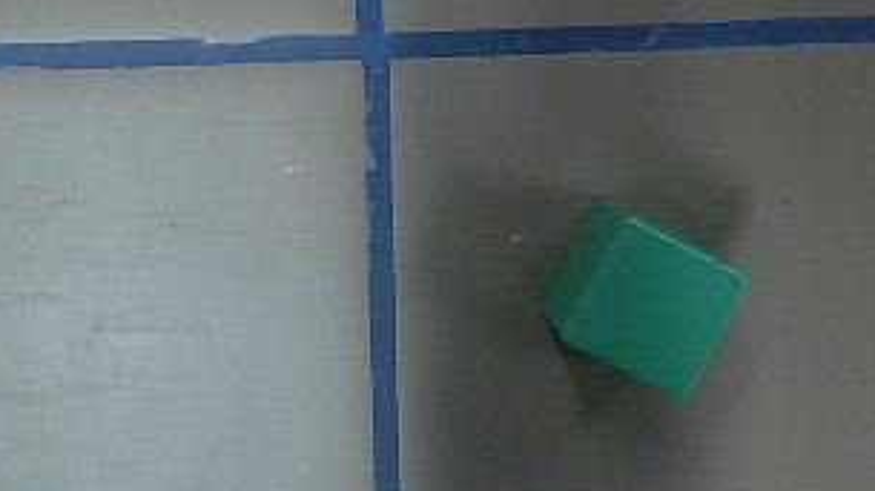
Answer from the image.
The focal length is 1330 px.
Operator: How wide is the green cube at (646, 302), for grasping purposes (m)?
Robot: 0.058 metres
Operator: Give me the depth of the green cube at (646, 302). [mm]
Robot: 453 millimetres
